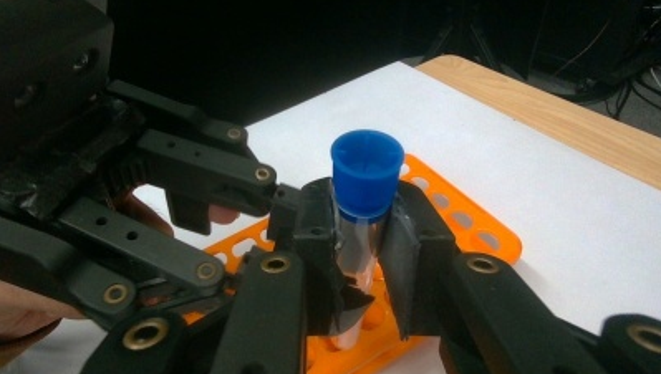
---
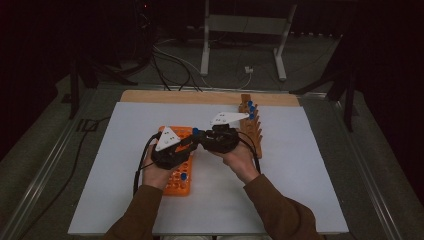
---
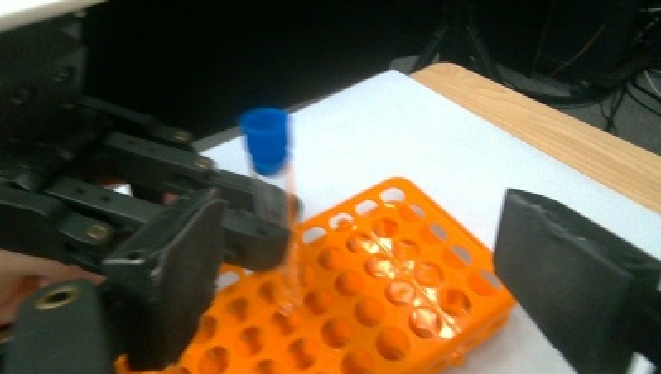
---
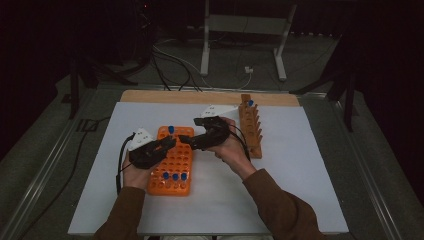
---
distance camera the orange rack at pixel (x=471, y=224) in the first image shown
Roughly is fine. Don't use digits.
Twenty-five centimetres
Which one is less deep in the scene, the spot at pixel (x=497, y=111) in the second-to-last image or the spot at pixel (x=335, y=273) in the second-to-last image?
The spot at pixel (x=335, y=273) in the second-to-last image
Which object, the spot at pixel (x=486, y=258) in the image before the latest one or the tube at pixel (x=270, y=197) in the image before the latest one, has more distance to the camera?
The spot at pixel (x=486, y=258) in the image before the latest one
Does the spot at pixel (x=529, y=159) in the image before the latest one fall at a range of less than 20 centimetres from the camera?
No
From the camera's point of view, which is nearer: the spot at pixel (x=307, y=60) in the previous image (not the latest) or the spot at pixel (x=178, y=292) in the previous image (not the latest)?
The spot at pixel (x=178, y=292) in the previous image (not the latest)
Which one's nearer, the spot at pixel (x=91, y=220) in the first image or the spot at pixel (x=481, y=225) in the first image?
The spot at pixel (x=91, y=220) in the first image
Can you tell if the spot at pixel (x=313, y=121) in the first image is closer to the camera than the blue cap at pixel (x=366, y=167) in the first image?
No
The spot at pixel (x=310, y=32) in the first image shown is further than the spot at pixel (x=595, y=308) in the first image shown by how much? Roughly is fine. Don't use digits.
Eighty-two centimetres
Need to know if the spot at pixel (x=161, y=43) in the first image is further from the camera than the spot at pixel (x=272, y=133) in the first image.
Yes
